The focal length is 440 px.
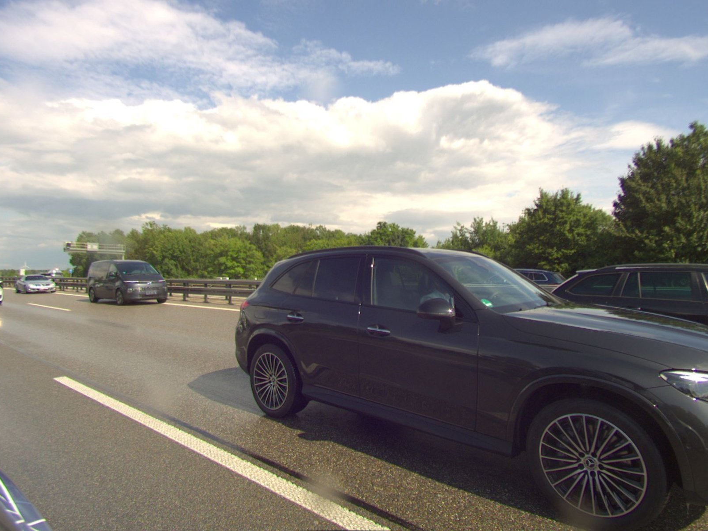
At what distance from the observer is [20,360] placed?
740 centimetres

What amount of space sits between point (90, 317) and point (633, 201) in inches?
1386

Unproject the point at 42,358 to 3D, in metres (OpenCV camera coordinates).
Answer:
(-5.31, 1.54, 7.48)

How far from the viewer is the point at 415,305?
181 inches

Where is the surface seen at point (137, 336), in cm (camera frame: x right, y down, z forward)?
(-478, 154, 971)

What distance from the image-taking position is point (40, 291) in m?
30.2

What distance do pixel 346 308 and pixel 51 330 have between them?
1080 cm

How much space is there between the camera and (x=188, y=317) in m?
14.0

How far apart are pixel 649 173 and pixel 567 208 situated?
238 inches

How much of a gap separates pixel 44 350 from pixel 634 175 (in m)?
38.3

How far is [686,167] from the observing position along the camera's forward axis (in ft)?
104

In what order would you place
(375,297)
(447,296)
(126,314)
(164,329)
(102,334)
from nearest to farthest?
(447,296)
(375,297)
(102,334)
(164,329)
(126,314)

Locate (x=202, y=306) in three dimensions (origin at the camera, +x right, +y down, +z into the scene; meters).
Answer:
(-6.50, 1.71, 18.94)

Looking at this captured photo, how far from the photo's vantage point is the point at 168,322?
490 inches

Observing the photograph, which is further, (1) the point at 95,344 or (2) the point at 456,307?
(1) the point at 95,344

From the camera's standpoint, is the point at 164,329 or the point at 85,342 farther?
the point at 164,329

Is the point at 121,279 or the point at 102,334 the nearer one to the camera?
the point at 102,334

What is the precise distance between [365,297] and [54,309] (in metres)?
18.3

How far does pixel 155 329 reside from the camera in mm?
10971

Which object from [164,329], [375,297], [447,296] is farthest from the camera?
[164,329]

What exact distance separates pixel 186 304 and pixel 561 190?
93.8 feet

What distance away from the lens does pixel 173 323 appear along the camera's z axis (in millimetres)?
12416

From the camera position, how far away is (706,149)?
28.9 metres
